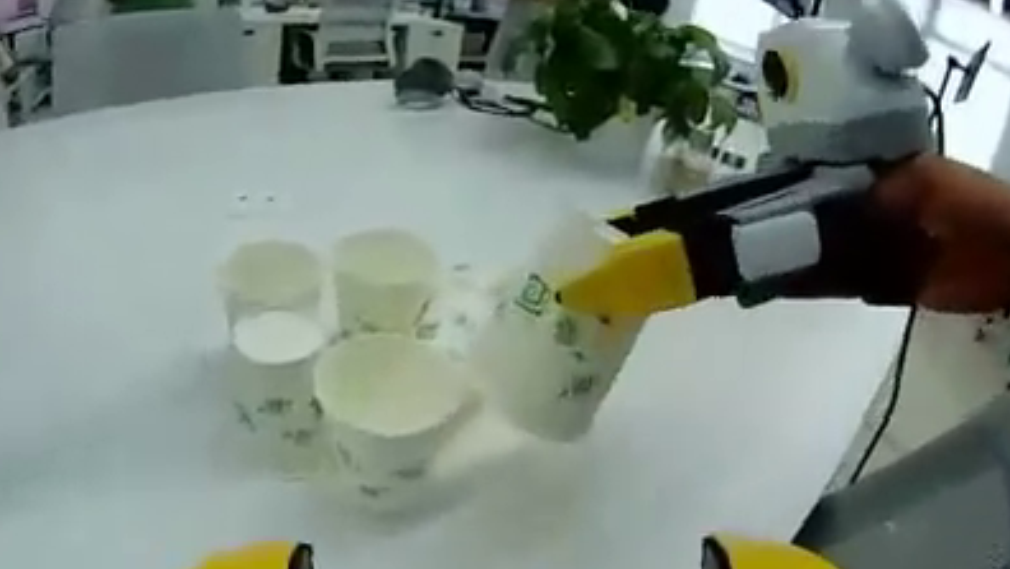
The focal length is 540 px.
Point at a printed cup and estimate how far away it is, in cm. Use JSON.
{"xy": [269, 276], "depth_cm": 31.8}
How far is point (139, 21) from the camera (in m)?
0.818
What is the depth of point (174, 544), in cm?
23.0
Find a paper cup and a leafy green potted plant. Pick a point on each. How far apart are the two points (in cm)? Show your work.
Paper cup: at (386, 271), depth ≈ 35.1 cm
Leafy green potted plant: at (608, 59), depth ≈ 75.4 cm
Offset across the image ≈ 41.3 cm
Depth offset = 75.4 - 35.1 = 40.3 cm
Distance = √(offset across the image² + depth offset²) = √(41.3² + 40.3²) = 57.7 cm
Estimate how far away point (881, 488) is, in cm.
30.4
